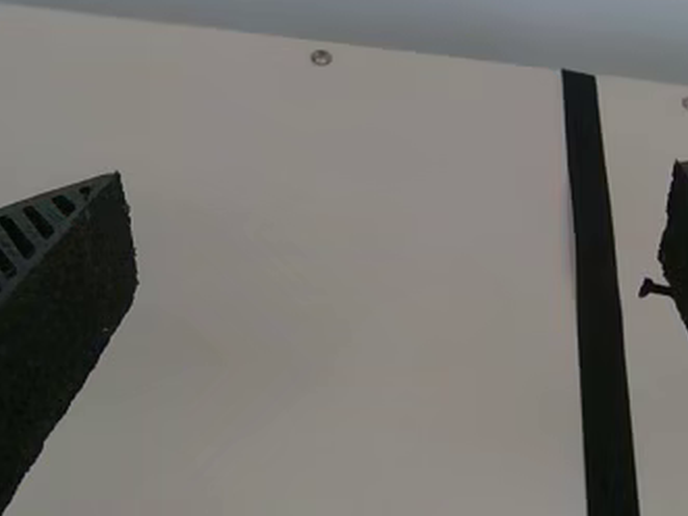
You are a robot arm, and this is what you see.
Operator: Which one's further back, the spot at pixel 63,234 or the spot at pixel 171,506?
(A) the spot at pixel 63,234
(B) the spot at pixel 171,506
Robot: B
Operator: Which one's further back, the spot at pixel 233,252 or the spot at pixel 524,514?
(A) the spot at pixel 524,514
(B) the spot at pixel 233,252
Robot: B
Operator: Which one's further back, the spot at pixel 435,152 or the spot at pixel 420,15?
(A) the spot at pixel 435,152
(B) the spot at pixel 420,15
Robot: B
Operator: Estimate the true distance between the spot at pixel 233,252 and the spot at pixel 435,152.
(A) 7.5 cm
(B) 13.7 cm
(C) 4.1 cm
(D) 24.9 cm
Robot: B
